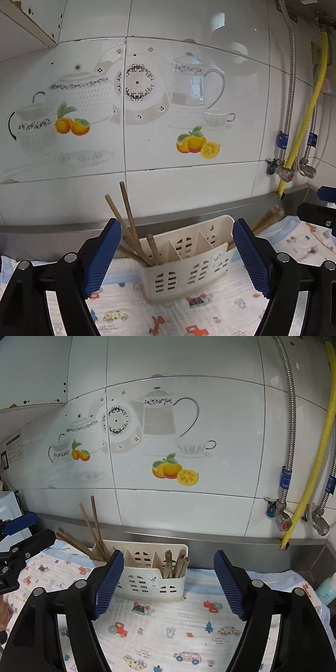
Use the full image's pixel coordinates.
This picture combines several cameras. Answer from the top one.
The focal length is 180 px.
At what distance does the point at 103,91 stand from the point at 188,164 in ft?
0.72

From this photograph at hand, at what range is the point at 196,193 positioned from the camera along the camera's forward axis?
403 millimetres

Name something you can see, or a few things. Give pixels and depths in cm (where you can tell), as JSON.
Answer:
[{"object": "printed cloth", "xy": [175, 328]}, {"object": "caddy", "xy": [189, 272], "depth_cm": 26.4}]

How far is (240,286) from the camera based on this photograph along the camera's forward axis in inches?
12.28

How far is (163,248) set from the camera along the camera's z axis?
0.981 feet

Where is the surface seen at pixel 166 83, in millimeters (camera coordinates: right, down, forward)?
(-3, -152, 297)

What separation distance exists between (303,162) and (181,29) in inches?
19.52

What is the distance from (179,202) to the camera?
39.8 centimetres

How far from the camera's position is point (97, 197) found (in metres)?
0.34

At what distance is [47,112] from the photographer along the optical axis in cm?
25.1

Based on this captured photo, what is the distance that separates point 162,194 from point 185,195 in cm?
5.4

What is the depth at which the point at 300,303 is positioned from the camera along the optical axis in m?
0.23

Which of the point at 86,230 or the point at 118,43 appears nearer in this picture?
the point at 118,43

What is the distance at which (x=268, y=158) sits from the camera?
0.43 metres

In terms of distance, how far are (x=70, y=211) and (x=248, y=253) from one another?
35.3 cm

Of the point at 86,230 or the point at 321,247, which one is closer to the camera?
the point at 86,230

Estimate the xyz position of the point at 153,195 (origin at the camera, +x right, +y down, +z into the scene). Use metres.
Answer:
(-0.030, 0.057, 0.373)

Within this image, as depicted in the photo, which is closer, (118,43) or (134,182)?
(118,43)
